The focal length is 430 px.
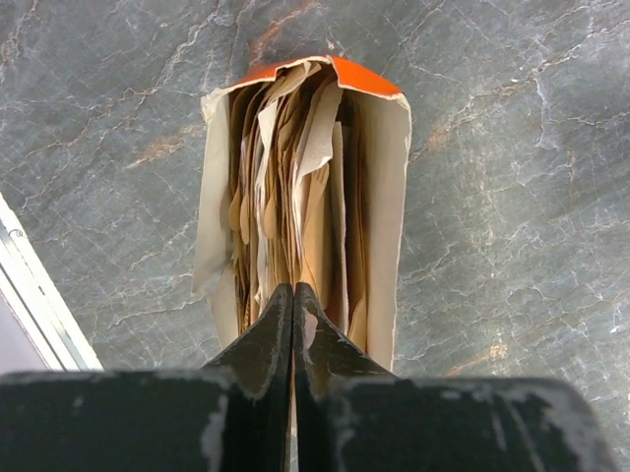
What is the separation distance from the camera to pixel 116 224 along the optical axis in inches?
10.53

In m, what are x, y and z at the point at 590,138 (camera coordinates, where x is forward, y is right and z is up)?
(0.257, 0.163, 0.058)

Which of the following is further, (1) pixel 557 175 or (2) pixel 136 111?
(1) pixel 557 175

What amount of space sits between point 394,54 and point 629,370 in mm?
296

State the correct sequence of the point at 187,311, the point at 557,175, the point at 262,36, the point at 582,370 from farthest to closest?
the point at 582,370, the point at 187,311, the point at 557,175, the point at 262,36

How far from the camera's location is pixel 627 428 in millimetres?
353

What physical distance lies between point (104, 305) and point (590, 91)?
33.3 centimetres

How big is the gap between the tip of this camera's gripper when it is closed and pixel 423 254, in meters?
0.156

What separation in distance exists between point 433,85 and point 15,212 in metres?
0.267

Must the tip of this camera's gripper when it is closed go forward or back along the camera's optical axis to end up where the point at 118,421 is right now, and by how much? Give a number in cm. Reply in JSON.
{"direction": "back", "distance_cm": 11.8}

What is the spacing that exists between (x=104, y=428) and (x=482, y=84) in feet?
0.848

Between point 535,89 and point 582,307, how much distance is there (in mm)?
159

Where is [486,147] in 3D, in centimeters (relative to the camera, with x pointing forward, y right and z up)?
(25.7, 10.2, 5.3)

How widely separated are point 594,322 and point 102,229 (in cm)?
34.6

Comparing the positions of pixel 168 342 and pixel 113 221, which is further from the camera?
pixel 168 342

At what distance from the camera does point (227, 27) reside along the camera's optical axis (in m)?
0.226

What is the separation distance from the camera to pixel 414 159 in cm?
25.9

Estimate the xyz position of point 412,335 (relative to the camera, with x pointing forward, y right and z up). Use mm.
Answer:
(309, 70, -72)

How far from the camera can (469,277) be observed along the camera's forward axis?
292 millimetres

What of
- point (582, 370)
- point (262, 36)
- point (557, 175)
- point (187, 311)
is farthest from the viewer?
point (582, 370)

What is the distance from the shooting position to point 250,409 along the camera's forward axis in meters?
0.043

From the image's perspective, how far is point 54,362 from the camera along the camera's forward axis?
0.354 m

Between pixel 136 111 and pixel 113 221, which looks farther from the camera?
pixel 113 221

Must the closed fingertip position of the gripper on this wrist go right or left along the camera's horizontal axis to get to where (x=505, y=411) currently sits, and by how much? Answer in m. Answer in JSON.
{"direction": "right", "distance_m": 0.022}

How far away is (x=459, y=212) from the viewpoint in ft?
0.895

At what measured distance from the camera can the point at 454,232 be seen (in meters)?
0.278

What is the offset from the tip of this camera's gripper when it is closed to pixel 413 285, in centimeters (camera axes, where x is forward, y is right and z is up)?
(14.4, 7.5, -1.5)
